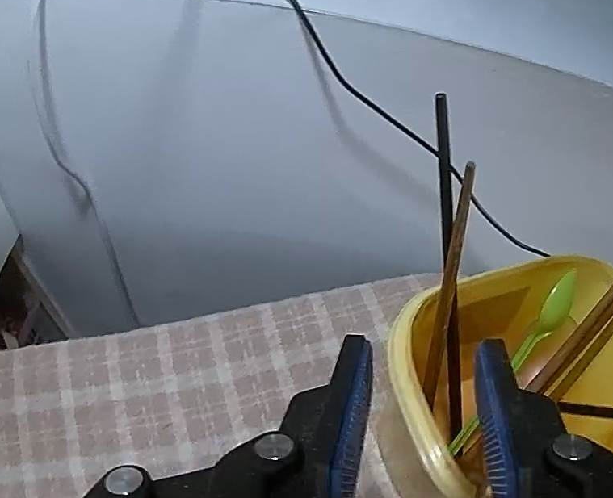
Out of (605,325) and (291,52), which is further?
(291,52)

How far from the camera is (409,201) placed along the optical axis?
1.270 ft

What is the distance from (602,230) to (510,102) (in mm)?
154

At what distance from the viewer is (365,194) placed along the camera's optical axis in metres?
0.392

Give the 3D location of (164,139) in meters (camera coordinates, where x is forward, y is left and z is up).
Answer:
(0.382, 0.117, 0.085)

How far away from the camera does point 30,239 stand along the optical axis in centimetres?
54.7

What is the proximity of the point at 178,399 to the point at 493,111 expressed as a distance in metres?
0.283

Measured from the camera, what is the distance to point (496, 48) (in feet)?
0.886

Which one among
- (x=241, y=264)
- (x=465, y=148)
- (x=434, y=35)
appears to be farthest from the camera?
(x=241, y=264)

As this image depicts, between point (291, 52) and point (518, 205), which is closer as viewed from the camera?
point (291, 52)

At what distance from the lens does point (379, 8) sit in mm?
283

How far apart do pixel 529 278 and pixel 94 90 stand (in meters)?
0.337

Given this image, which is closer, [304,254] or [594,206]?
[594,206]

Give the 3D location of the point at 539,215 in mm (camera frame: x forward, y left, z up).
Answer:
(361, -182, 27)

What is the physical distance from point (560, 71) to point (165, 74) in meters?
0.269

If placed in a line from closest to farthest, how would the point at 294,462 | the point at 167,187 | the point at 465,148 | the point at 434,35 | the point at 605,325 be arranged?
1. the point at 294,462
2. the point at 605,325
3. the point at 434,35
4. the point at 465,148
5. the point at 167,187

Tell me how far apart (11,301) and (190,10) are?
1.591 ft

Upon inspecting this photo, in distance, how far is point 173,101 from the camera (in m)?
0.351

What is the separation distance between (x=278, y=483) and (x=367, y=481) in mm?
252

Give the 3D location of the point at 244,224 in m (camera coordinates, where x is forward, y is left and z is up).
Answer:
(0.449, 0.057, 0.021)

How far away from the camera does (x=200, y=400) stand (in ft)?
1.040

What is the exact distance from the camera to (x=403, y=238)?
1.395 ft

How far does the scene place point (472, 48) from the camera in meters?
0.271
